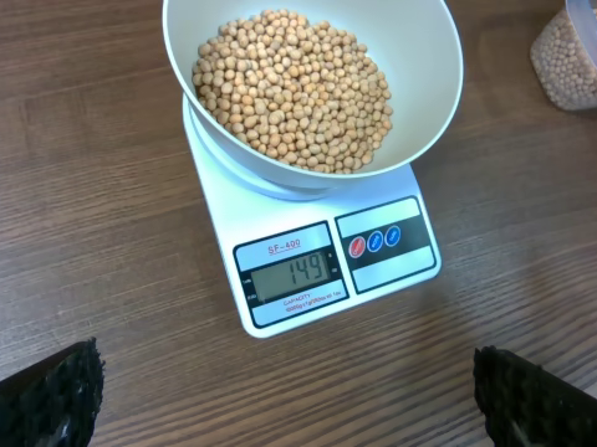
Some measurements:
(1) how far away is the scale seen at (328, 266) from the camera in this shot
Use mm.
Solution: about 274 mm
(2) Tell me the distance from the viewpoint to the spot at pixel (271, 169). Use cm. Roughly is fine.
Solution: about 20 cm
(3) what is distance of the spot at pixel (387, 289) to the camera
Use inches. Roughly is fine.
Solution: about 11 in
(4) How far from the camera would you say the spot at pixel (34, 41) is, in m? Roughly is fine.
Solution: about 0.28 m
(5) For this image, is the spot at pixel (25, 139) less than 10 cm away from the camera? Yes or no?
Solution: no
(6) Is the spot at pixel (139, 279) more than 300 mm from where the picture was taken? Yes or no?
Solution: no
